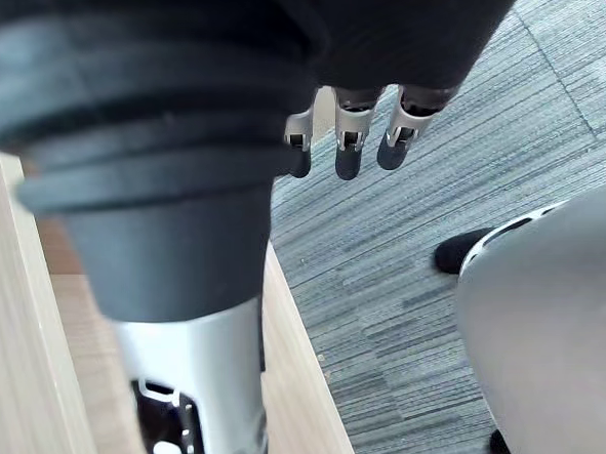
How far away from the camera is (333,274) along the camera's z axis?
65.4cm

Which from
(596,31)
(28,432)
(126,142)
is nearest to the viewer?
(126,142)

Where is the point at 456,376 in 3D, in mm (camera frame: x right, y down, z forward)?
(276, 269, 540)

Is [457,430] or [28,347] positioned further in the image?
[457,430]

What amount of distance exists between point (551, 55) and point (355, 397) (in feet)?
2.364

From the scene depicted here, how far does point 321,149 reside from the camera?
700 millimetres

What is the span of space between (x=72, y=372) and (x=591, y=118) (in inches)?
30.42

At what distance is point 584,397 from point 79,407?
0.316m

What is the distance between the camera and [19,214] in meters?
0.257

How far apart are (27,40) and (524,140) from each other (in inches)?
26.44

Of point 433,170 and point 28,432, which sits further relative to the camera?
point 433,170

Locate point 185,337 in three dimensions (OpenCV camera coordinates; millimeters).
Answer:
(-18, 17, 47)

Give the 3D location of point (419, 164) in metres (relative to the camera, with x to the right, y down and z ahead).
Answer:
(0.227, -0.121, 0.612)

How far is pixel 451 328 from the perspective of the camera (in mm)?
554

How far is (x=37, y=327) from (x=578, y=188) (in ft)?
2.383

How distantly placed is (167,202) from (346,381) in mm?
666

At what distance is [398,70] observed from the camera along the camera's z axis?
0.073 meters

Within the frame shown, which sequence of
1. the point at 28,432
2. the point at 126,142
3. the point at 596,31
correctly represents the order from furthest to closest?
the point at 596,31
the point at 28,432
the point at 126,142

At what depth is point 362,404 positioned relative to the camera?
59.8 cm

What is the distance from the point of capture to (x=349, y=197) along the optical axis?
662 mm

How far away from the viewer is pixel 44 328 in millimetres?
233

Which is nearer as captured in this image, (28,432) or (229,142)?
(229,142)

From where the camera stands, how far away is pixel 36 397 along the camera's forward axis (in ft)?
0.683
